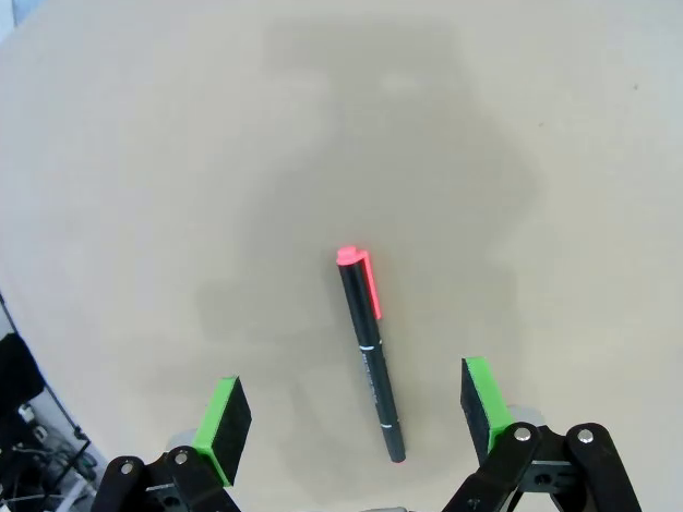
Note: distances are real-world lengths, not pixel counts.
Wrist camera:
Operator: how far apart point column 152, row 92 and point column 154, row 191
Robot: ~49 mm
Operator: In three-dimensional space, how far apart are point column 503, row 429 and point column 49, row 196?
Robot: ~248 mm
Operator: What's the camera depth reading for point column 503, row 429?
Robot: ~96 mm
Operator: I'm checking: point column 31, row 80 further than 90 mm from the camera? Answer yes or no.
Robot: Yes
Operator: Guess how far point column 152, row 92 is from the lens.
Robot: ~161 mm
